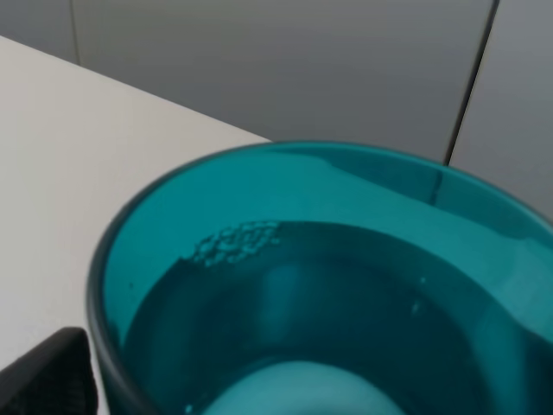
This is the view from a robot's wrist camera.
- the spot at pixel (406,60) depth value: 38.4 centimeters
- the spot at pixel (332,26) depth value: 39.9 centimeters
- the spot at pixel (75,252) depth value: 22.2 centimeters
- the spot at pixel (21,27) depth value: 56.2 centimeters
- the spot at pixel (75,131) depth value: 29.3 centimeters
- the spot at pixel (78,24) depth value: 51.5 centimeters
